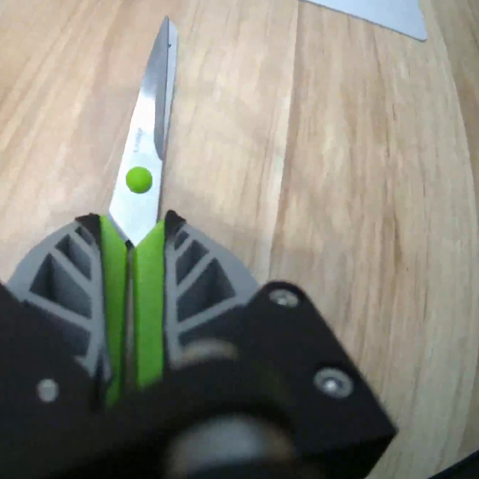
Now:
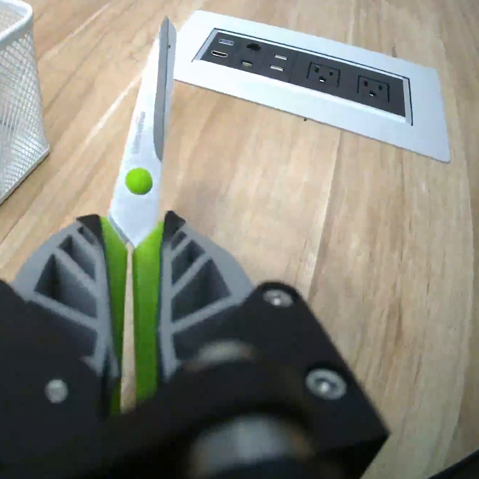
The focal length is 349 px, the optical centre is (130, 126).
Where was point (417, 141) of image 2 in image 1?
[387, 15]
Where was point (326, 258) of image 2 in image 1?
[296, 160]
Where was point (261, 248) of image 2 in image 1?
[209, 152]
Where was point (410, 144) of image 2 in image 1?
[381, 18]
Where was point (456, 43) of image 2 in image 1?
out of view
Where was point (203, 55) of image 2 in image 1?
out of view
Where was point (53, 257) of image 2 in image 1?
on the gripper
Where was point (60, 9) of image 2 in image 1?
out of view
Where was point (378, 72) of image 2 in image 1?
out of view
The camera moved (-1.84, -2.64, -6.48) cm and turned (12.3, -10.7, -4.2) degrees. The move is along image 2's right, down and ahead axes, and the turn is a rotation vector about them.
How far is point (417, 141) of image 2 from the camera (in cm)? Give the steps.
In image 1: (387, 15)
Lens distortion: too large to triangulate
Depth by eye ≈ 23.6 cm
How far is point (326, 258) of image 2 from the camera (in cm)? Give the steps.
In image 1: (296, 160)
Lens distortion: too large to triangulate
Depth by eye ≈ 18.6 cm
